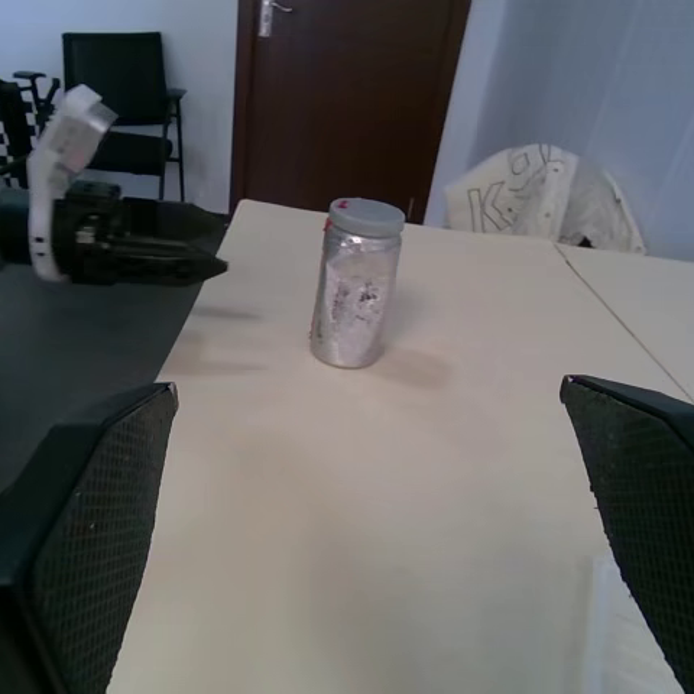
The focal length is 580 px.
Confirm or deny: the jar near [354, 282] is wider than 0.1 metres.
no
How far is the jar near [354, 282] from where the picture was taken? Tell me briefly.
The jar near [354, 282] lies at roughly 381 millimetres from the camera.
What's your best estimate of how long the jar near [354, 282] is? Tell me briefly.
The estimated length of the jar near [354, 282] is 116 millimetres.
